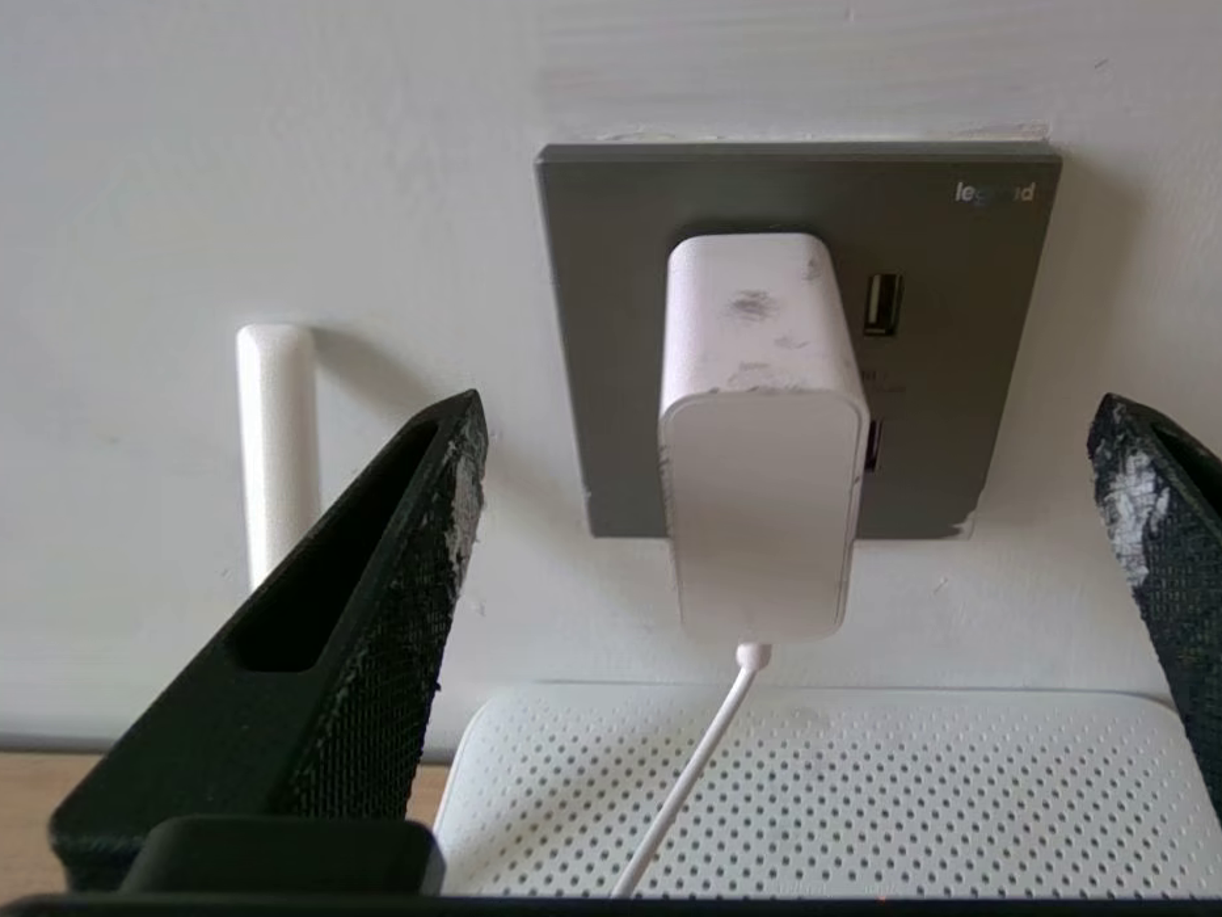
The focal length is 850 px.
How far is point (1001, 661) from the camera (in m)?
0.24
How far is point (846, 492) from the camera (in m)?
0.13
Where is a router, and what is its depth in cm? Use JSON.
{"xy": [850, 786], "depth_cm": 23.0}
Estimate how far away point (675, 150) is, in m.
0.14
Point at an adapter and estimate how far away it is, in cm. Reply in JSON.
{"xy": [758, 437], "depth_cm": 12.1}
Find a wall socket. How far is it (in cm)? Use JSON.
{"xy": [991, 352], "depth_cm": 16.3}
